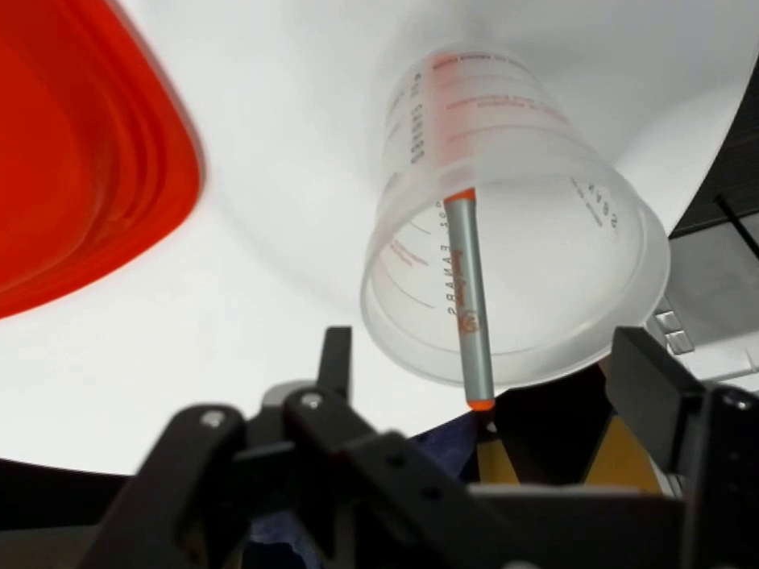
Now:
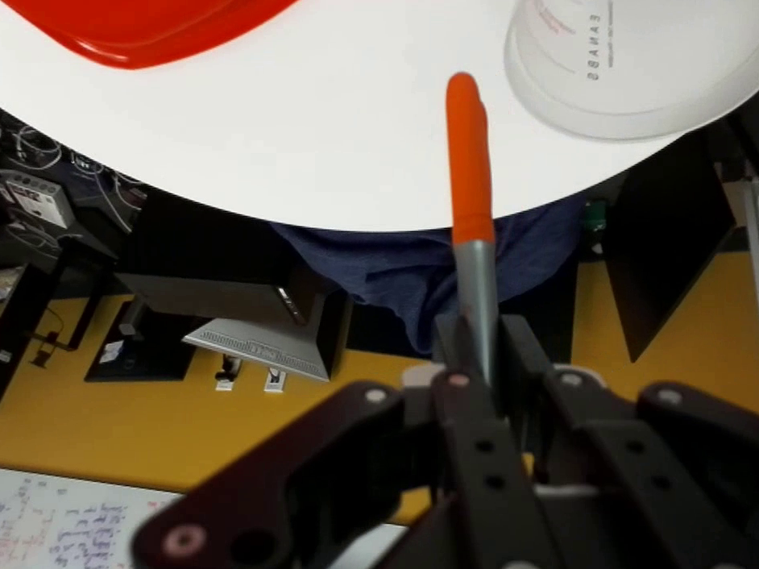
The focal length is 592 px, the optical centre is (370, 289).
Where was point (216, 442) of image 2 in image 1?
out of view
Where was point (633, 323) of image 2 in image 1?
hidden
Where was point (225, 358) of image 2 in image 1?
out of view
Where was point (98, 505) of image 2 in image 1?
out of view
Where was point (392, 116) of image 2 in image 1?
[267, 355]
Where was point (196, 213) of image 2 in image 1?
hidden
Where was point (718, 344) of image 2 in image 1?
hidden
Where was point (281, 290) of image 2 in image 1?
hidden
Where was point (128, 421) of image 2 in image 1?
out of view
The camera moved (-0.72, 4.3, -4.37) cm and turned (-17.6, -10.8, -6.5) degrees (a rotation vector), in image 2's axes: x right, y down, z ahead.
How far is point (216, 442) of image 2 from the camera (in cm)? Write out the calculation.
Match in image 1: out of view, so can't triangulate
Depth ≈ 189.1 cm
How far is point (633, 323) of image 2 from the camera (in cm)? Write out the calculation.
Match in image 1: hidden, so can't triangulate
Depth ≈ 123.5 cm
